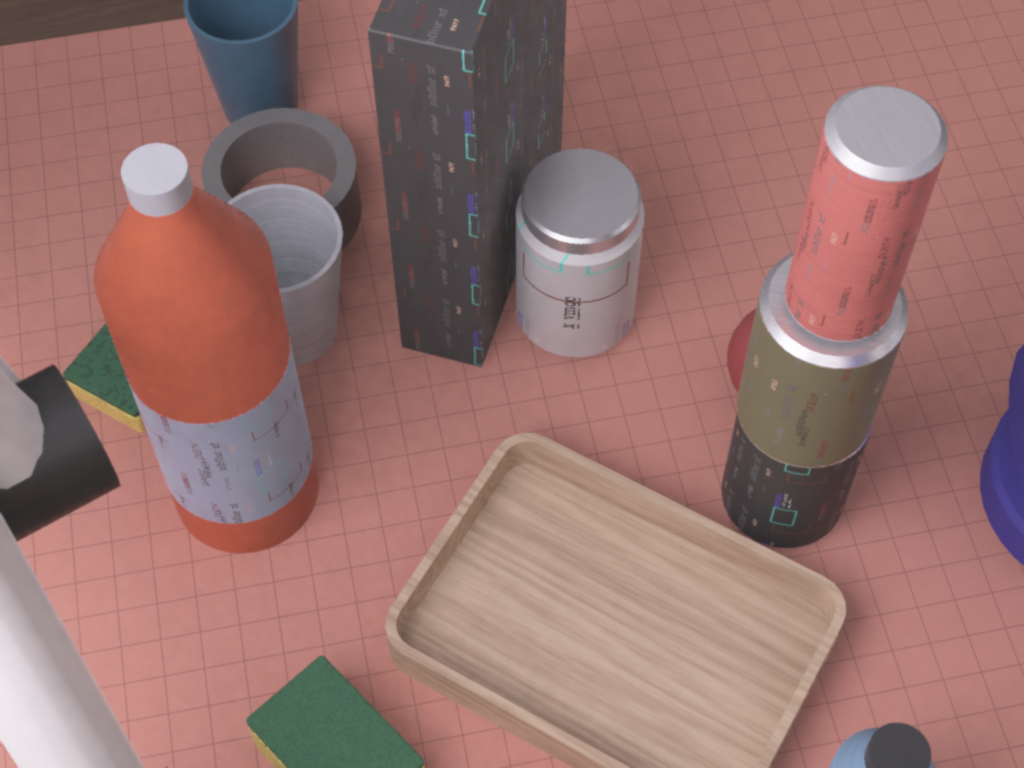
How far back from the lens is the box near (461, 154)? (Unit: centimeters) Roughly is fine. Spell it out. Ninety centimetres
Of the bottle near (207, 356) and the jar near (578, 251), which is a longer way from the camera? The jar
Find the distance between the tray near (611, 619) and the camera. (Unit: centimeters) Roughly is fine. Spell it out. Ninety-nine centimetres
Please tell me whether the spot at pixel (485, 683) or the spot at pixel (651, 217) is farther from the camera. The spot at pixel (651, 217)
I'd like the distance from the camera to the spot at pixel (119, 472). (Unit: centimeters) Roughly is fine. Spell it out. One hundred four centimetres
Please tell me the depth of the spot at pixel (577, 310) as seen from the camera. (Unit: centimeters) Roughly is fine. Spell it out. One hundred three centimetres
Is the spot at pixel (344, 165) further back in the scene than the spot at pixel (893, 759)? Yes
Does the spot at pixel (207, 51) lie beyond 300 centimetres of the camera? No
